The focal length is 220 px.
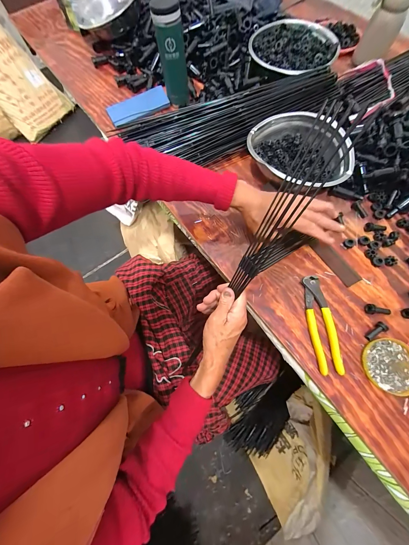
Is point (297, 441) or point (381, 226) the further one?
point (297, 441)

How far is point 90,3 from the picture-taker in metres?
0.705

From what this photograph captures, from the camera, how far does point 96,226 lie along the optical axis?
1.279 metres

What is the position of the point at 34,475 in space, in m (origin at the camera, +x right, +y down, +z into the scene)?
(-0.119, 0.142, 0.151)

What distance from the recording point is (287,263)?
0.424 meters

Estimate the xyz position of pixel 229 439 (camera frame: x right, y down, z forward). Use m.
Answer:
(0.108, 0.718, 0.929)

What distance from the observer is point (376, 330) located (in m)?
0.367

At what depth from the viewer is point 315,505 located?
764 millimetres

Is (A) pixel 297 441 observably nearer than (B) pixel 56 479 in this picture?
No

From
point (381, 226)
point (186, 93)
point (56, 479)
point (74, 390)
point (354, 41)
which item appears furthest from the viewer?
point (354, 41)

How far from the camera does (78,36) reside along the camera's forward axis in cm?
79.9

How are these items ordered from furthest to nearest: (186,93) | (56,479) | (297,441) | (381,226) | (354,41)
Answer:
(297,441)
(354,41)
(186,93)
(381,226)
(56,479)

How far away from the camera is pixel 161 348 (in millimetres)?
489

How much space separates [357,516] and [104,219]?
1644mm

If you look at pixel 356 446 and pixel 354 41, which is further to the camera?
pixel 354 41

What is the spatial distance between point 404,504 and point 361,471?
0.704 m

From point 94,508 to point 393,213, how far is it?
24.35 inches

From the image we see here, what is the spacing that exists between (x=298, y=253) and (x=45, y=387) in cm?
42.5

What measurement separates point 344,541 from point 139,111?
1.413 metres

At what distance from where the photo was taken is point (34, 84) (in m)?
1.762

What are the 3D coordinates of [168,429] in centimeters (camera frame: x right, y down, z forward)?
(-5.0, 22.2, 30.6)

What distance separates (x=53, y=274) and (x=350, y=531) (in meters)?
1.123

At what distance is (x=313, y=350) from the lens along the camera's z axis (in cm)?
36.7
